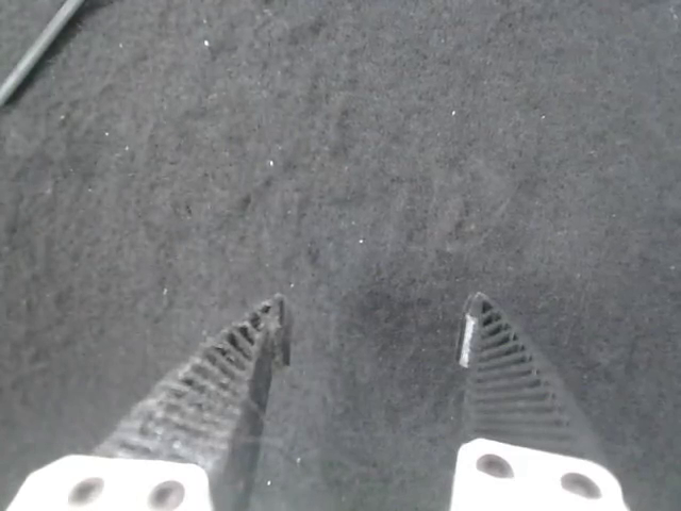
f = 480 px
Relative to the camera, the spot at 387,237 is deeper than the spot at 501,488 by 76 mm.
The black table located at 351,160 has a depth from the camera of 151 mm.
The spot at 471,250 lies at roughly 144 mm from the camera.
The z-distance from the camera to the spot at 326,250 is 150 mm.
